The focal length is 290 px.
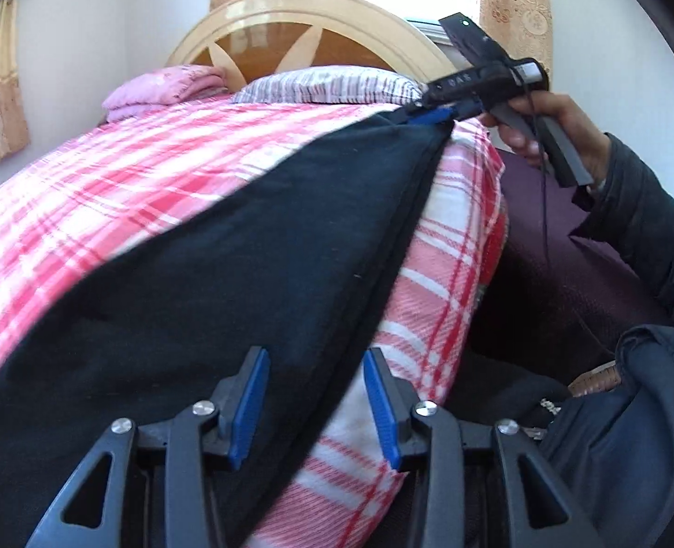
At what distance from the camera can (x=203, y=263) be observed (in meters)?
0.16

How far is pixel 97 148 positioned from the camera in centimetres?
49.0

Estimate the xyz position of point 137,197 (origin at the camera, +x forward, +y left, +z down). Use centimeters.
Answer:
(24.6, 21.5, -8.6)

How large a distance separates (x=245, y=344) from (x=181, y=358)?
0.03m

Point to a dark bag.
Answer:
(624, 428)

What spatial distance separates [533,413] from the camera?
0.16 meters

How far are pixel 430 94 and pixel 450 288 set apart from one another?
6.90 inches

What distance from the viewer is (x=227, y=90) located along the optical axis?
113.0cm

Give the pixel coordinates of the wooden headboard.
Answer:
(306, 30)

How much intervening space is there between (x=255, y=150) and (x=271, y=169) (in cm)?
8.7

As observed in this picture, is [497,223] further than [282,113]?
No

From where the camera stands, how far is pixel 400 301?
6.17 inches

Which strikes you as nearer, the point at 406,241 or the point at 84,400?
the point at 84,400

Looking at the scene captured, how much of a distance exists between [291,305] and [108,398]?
0.11 metres

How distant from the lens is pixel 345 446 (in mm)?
108

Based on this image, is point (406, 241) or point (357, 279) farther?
point (406, 241)

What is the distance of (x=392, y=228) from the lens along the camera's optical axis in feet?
0.61

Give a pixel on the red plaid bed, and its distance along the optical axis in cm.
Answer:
(92, 187), 28.3 cm

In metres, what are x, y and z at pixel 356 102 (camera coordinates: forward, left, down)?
(0.660, -0.061, -0.459)

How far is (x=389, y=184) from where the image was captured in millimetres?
212
